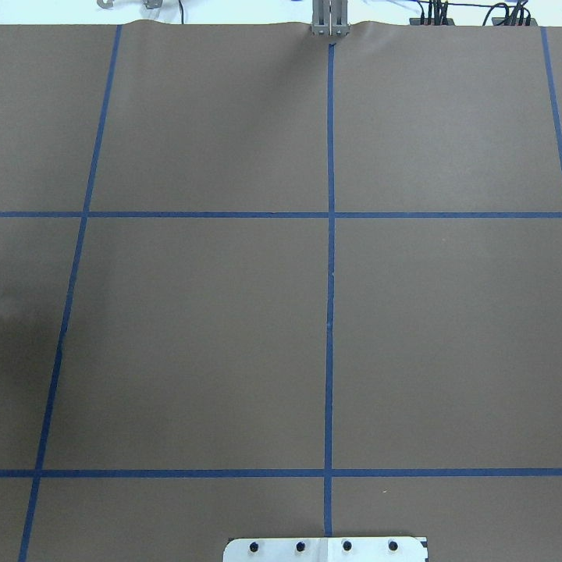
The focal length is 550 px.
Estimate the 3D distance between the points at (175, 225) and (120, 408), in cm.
29.9
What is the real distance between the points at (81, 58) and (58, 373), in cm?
59.1
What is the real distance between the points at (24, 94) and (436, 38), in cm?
76.0
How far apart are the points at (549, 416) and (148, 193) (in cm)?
72.0
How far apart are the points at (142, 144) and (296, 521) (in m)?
0.658
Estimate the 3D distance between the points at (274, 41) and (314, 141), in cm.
23.4
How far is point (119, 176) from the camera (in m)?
0.924
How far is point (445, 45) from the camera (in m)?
1.027
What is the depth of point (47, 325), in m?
0.828
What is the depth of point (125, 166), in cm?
93.0
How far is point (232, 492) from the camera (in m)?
0.751
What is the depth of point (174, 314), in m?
0.838
